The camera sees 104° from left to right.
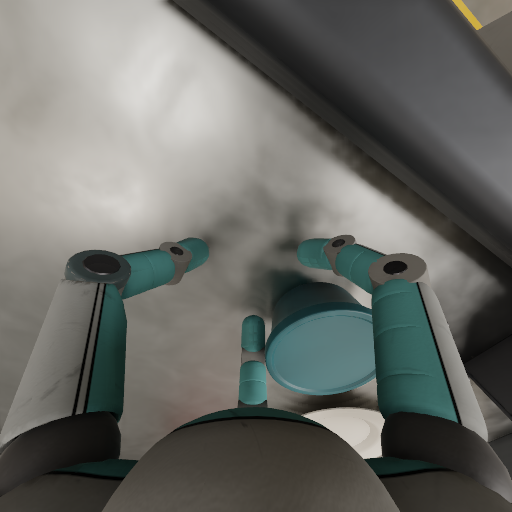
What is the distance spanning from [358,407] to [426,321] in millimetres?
313

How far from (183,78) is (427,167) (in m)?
0.146

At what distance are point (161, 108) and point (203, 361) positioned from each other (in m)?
0.246

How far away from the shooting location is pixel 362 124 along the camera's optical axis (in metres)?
0.097

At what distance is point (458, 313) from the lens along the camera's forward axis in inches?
8.17

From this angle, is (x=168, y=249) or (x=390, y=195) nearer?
(x=168, y=249)

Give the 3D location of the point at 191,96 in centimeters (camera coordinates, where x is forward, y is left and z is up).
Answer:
(12.3, 4.0, 9.9)

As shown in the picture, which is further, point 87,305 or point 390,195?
point 390,195

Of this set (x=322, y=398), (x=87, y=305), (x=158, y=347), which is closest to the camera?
(x=87, y=305)

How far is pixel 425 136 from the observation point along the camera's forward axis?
92mm

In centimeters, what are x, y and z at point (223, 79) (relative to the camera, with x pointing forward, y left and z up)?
(12.0, 2.0, 10.6)

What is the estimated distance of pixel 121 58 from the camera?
0.377 feet

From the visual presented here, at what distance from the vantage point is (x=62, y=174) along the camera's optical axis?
5.62 inches

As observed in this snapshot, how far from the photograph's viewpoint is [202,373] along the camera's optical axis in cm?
24.9

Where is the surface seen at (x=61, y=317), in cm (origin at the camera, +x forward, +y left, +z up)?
(6.3, 6.1, -1.9)

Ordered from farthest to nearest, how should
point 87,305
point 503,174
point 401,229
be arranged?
1. point 401,229
2. point 503,174
3. point 87,305

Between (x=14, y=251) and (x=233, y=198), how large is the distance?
194 millimetres

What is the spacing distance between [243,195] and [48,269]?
0.187 m

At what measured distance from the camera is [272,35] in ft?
0.261

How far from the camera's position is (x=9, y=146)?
13.4cm

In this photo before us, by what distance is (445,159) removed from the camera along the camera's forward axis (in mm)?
97

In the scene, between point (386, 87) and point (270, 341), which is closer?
point (386, 87)

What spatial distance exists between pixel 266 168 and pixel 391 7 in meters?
0.086
